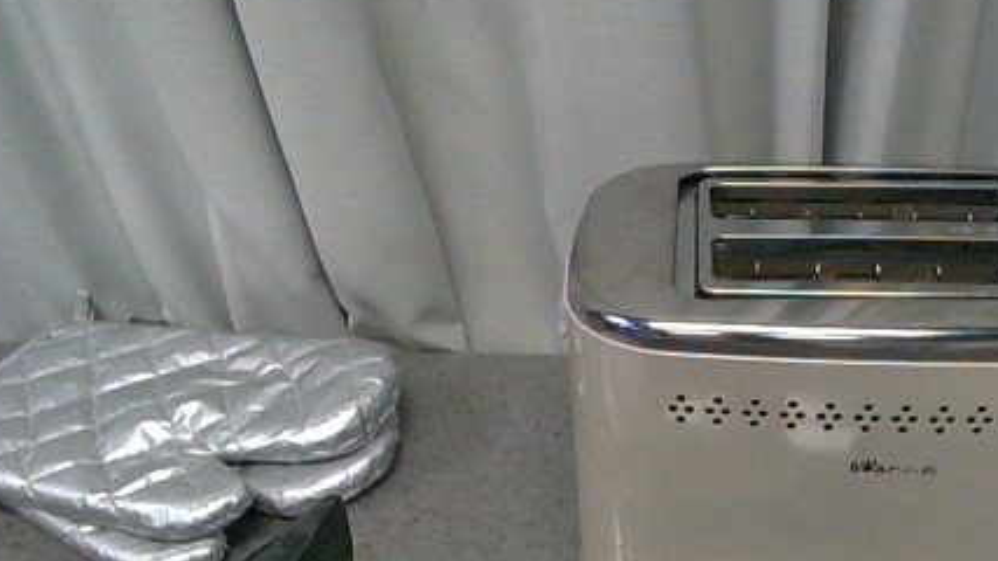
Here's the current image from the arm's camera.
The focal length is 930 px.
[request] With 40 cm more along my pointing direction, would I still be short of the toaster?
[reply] No
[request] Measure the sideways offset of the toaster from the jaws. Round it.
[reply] 8 cm to the right
